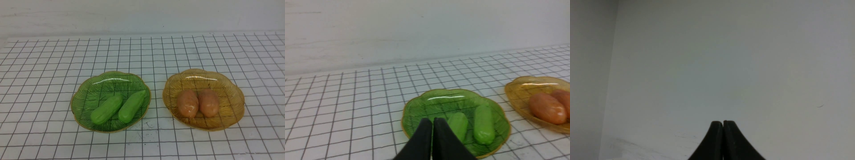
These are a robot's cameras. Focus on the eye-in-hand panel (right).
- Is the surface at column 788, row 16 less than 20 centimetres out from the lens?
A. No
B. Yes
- A.
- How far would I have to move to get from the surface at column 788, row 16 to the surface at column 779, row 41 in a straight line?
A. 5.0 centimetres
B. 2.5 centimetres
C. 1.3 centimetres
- A.
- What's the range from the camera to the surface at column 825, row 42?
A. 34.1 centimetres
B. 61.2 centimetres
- A.
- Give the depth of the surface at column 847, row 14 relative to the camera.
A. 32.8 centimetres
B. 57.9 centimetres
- A.
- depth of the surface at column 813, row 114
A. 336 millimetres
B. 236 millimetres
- A.
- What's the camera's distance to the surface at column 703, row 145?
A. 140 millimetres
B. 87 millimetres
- B.
